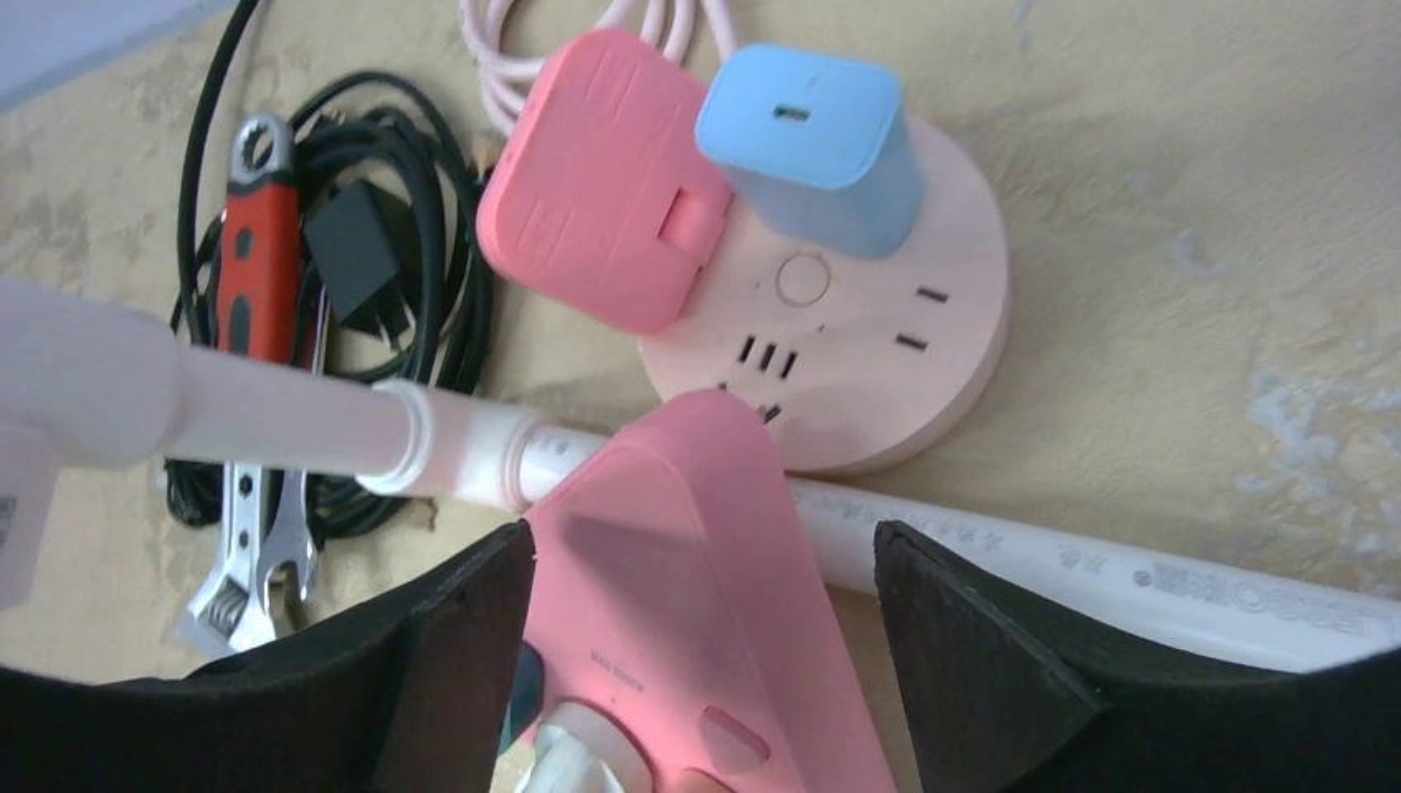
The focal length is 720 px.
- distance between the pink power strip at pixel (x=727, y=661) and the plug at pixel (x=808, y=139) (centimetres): 10.8
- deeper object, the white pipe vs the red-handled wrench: red-handled wrench
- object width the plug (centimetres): 5.5
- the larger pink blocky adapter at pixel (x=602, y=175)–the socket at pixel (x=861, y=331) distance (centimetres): 7.4
